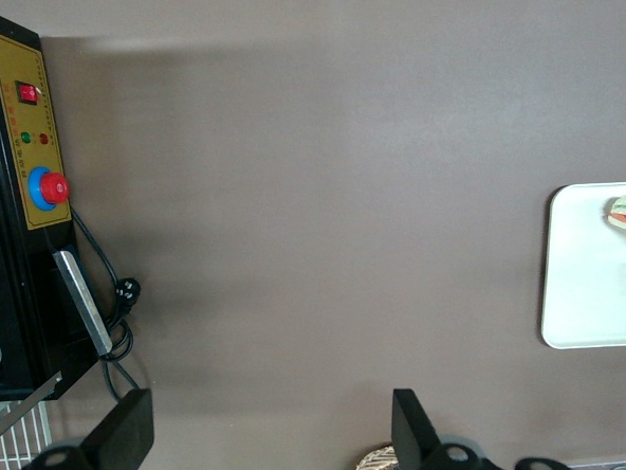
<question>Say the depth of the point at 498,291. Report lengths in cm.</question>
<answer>~63.1 centimeters.</answer>
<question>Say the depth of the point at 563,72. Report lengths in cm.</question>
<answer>~57.5 centimeters.</answer>
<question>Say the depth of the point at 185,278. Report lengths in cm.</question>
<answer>~62.0 centimeters.</answer>
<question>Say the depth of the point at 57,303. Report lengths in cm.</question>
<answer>~52.5 centimeters.</answer>
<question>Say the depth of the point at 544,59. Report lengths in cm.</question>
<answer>~57.2 centimeters.</answer>
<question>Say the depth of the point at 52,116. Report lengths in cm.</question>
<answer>~56.1 centimeters.</answer>
